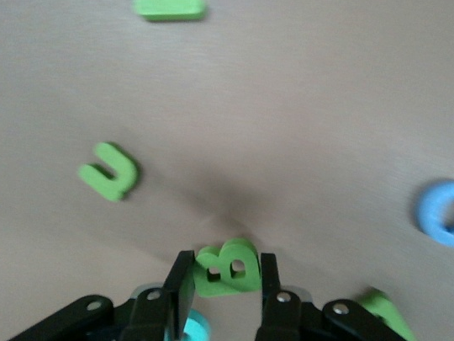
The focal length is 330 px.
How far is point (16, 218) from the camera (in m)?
0.171
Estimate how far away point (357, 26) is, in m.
0.155
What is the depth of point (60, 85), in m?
0.160
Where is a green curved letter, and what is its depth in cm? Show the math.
Pixel: (125, 175)
Edges: (96, 190), (125, 153)
Size in the image = sqrt((125 - 96)^2 + (190 - 153)^2) = 47 px
True size ≈ 2.4 cm
Depth = focal length * true size / size in the image = 330 * 2.4 / 47 = 16.9 cm
